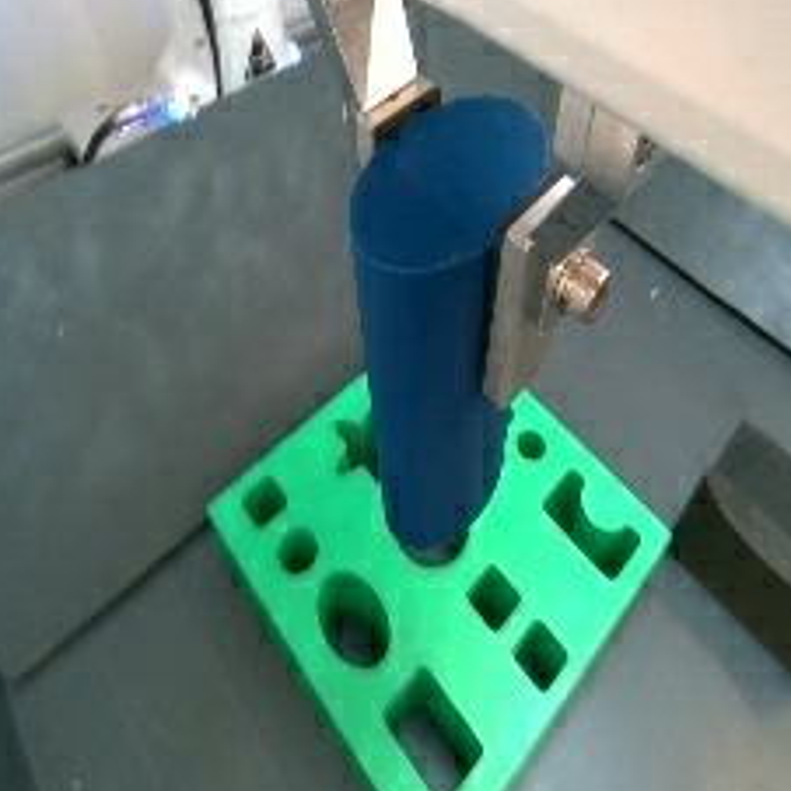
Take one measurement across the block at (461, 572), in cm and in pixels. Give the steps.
Real size ≈ 22.7 cm
Edge pixels: (320, 694), (594, 459)
Size in pixels = √((594 − 320)² + (694 − 459)²) = 361 px
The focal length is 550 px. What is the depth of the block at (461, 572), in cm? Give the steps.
Distance from the camera = focal length × real size ÷ size in pixels = 550 × 22.7 ÷ 361 = 34.6 cm
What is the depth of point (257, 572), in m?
0.356
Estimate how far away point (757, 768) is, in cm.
35.0
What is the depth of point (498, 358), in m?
0.128
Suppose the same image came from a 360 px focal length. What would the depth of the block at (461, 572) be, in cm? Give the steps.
Distance from the camera = focal length × real size ÷ size in pixels = 360 × 22.7 ÷ 361 = 22.6 cm
